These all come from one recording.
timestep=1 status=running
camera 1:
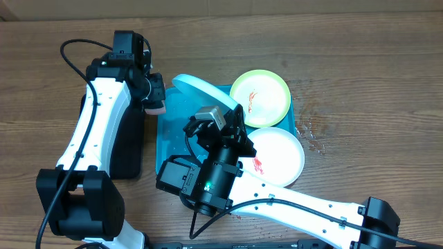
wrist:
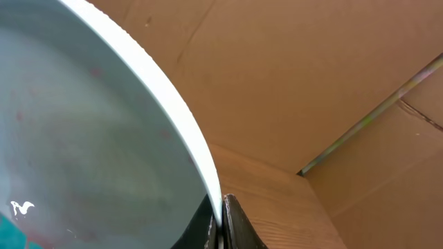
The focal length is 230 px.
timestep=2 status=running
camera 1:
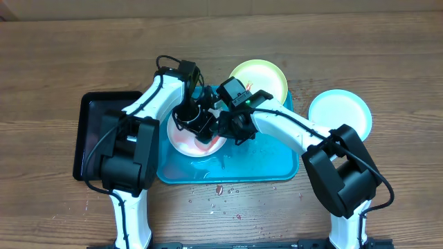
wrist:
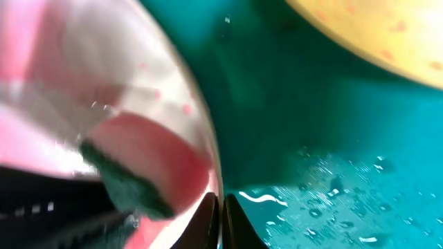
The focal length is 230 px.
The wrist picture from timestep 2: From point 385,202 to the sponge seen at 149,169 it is 0.099 m.
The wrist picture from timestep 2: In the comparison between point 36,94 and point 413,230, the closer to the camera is point 413,230.
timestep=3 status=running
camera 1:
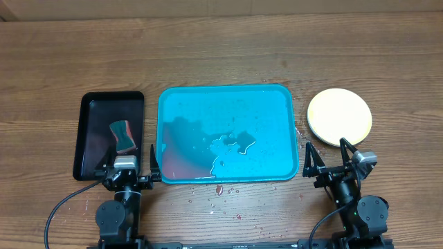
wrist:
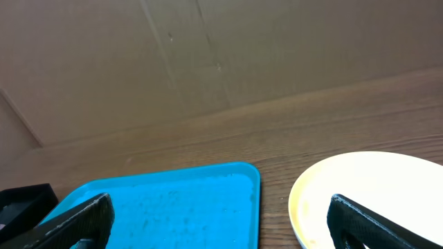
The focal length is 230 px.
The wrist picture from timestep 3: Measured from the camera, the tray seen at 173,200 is 0.377 m away.
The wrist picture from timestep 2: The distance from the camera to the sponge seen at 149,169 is 0.104 m.
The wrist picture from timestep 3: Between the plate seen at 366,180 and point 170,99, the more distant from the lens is point 170,99.
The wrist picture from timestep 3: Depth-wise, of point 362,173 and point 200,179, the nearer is point 362,173.
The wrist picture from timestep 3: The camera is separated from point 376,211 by 0.249 m.
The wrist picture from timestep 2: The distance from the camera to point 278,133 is 0.090 m.
